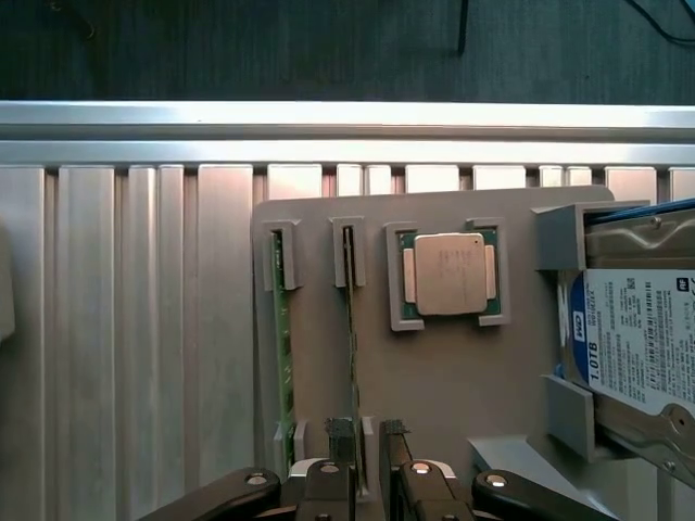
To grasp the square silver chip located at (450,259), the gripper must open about 3.8 centimeters.
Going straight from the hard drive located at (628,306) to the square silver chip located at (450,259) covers 8.3 centimeters.
